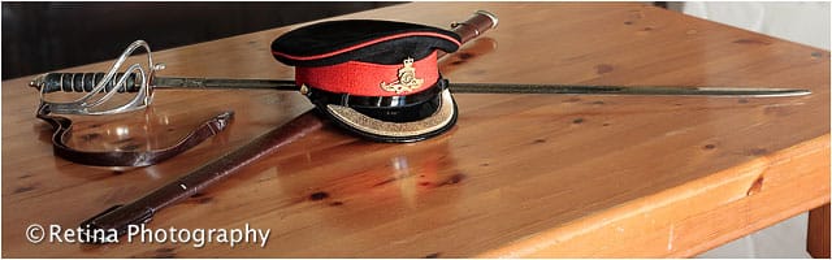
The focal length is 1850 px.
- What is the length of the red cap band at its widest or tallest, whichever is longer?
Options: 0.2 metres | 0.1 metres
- 0.2 metres
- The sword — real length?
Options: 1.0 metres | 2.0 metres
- 1.0 metres
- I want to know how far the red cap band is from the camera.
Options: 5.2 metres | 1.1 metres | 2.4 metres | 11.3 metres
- 2.4 metres
